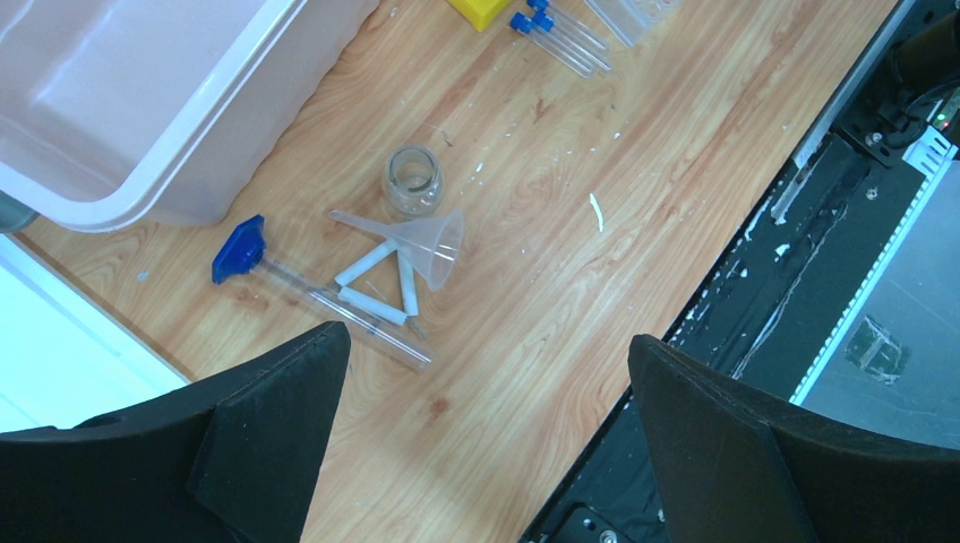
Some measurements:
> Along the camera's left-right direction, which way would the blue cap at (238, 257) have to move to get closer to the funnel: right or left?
right
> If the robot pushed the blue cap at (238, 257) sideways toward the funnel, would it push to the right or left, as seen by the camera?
right
